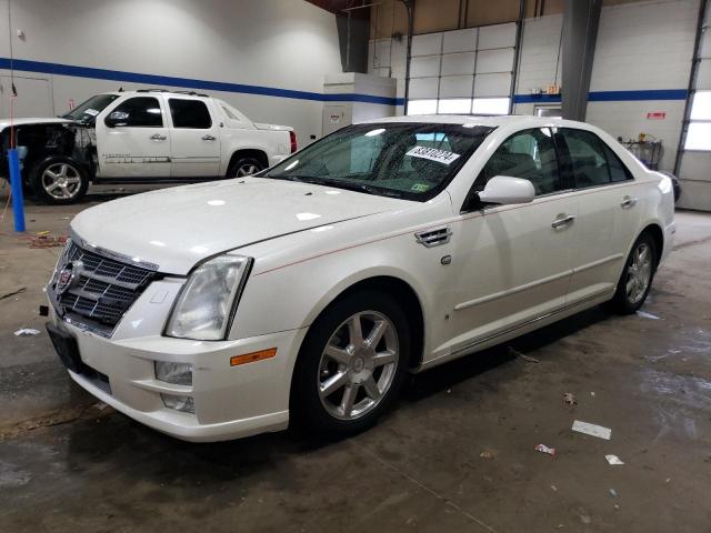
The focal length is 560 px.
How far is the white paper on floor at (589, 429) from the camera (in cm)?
269.3
